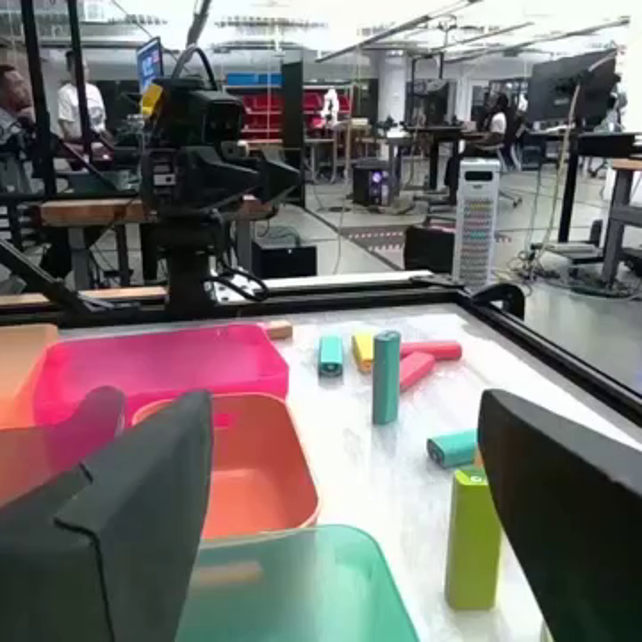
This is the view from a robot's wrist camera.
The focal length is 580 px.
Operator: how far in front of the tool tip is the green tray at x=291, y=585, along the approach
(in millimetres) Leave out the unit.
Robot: 109
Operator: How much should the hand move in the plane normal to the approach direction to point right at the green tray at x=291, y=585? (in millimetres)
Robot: 8 left, 151 down
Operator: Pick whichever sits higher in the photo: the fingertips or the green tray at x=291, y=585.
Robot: the fingertips
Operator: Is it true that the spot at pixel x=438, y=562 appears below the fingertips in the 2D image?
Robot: yes
